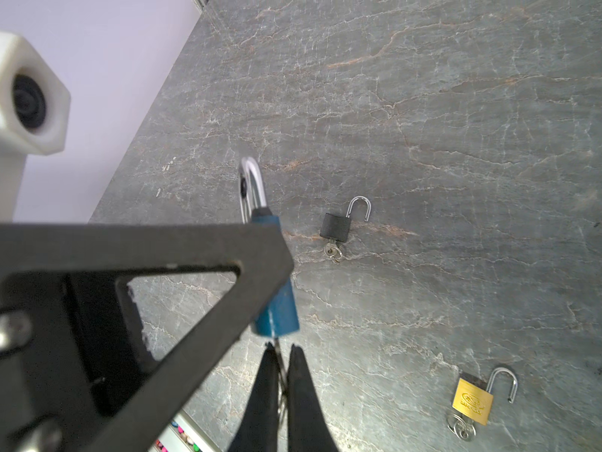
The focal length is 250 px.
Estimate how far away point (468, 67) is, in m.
0.317
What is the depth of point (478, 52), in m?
0.318
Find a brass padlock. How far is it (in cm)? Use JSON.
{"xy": [473, 399], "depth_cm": 21.5}
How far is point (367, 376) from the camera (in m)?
0.259
